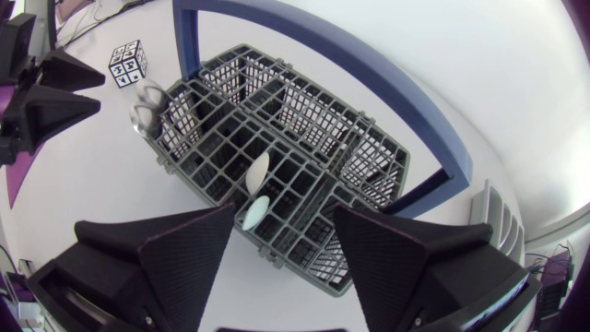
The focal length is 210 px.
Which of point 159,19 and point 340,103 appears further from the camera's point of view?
point 159,19

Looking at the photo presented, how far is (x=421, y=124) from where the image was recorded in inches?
2.72

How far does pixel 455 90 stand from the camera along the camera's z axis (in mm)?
420

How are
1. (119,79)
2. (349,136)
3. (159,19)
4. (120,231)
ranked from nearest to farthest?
(120,231), (349,136), (119,79), (159,19)

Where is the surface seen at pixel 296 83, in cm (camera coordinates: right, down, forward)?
(1.0, -7.1, 19.8)

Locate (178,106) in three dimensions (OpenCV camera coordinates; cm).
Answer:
(-9.4, -4.3, 16.2)

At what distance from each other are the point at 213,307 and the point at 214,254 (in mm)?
175

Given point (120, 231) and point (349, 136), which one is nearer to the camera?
point (120, 231)

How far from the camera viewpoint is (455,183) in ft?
0.235

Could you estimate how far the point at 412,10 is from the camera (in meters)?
0.340

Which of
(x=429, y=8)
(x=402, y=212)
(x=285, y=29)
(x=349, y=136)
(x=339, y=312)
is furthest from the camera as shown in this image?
(x=429, y=8)

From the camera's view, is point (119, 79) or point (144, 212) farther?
point (119, 79)

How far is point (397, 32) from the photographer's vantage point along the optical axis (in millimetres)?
409

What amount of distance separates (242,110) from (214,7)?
0.299 feet

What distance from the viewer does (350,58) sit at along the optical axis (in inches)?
2.81

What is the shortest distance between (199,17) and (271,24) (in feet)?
1.677

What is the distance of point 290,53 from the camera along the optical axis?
39.7 cm

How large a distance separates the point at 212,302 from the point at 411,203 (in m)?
0.233

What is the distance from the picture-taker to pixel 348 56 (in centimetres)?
7.1

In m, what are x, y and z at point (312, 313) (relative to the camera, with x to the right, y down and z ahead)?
(0.031, 0.193, 0.202)

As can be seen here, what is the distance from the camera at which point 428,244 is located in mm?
42

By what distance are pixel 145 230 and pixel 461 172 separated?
0.395 feet

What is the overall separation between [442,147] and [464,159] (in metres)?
0.016
